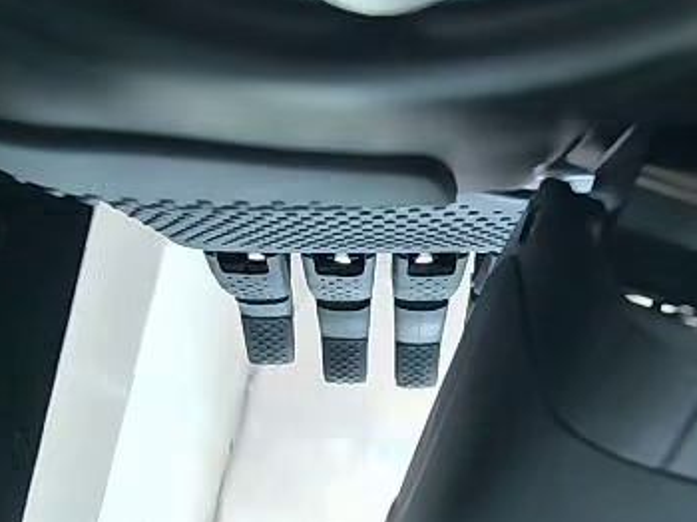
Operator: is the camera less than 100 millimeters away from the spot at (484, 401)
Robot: Yes.
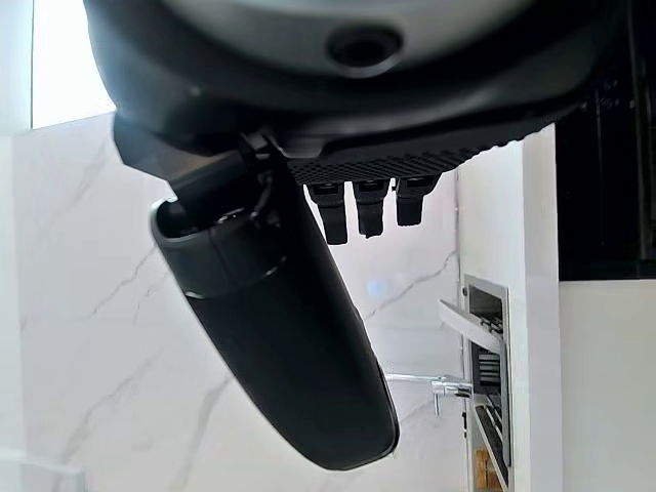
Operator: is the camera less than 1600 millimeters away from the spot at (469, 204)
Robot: Yes.
